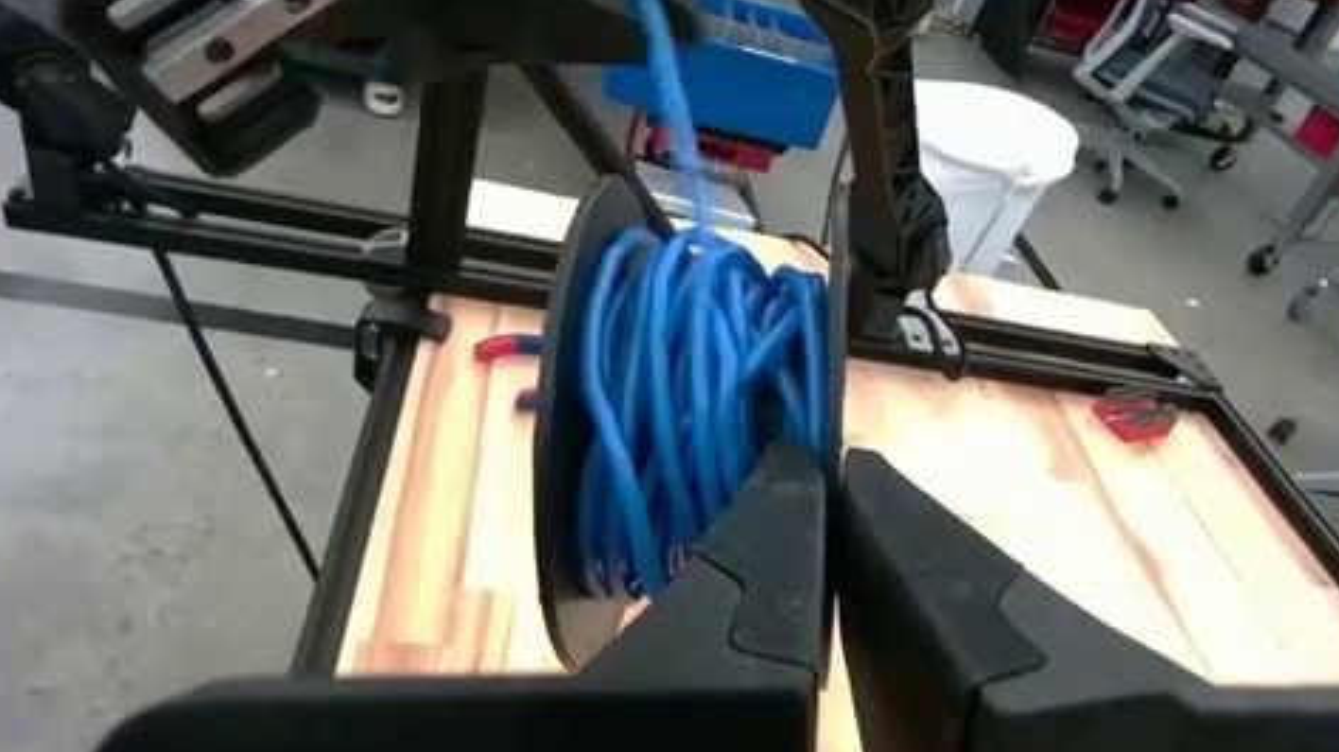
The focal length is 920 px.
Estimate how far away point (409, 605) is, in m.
0.48
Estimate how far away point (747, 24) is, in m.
2.25
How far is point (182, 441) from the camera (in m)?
1.46
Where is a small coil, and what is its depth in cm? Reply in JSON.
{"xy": [685, 410], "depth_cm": 11.3}
